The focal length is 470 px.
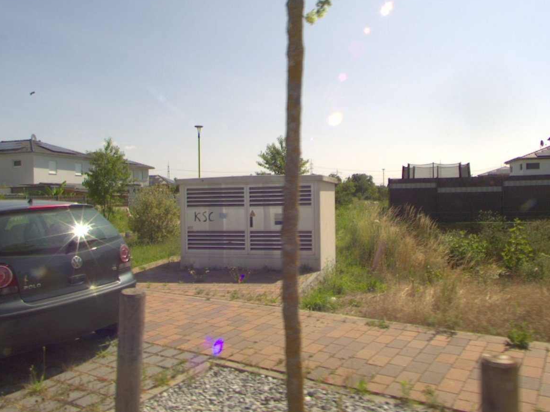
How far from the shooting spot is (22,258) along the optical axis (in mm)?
3756

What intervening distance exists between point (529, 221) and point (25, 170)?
140ft

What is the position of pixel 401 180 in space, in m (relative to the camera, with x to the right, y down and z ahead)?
(5.40, -1.04, 19.99)

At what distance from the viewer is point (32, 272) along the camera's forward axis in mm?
3737

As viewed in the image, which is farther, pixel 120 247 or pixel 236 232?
pixel 236 232

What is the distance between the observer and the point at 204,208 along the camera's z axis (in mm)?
9038

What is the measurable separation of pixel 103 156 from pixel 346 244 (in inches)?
682

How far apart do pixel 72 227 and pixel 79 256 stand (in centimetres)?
50

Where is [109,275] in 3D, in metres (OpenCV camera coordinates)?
(-1.58, 0.64, 4.47)

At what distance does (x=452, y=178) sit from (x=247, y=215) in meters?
13.7

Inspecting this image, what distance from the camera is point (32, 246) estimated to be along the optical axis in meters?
4.23

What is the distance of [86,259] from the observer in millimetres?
4189

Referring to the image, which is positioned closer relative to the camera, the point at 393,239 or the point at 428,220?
the point at 393,239

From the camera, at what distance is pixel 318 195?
27.7 ft

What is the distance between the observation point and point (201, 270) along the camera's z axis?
892cm

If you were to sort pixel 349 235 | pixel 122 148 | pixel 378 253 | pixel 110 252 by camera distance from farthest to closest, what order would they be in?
pixel 122 148 > pixel 349 235 > pixel 378 253 > pixel 110 252

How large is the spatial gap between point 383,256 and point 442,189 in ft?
35.0

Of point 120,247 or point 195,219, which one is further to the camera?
point 195,219

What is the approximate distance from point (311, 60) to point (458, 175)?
1900cm

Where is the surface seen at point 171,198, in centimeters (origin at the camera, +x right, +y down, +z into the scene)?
(-339, -23, 1516)

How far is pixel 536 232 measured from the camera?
55.2 ft

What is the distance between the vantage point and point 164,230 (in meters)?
14.7

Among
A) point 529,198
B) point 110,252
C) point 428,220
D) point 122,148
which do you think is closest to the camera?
point 110,252
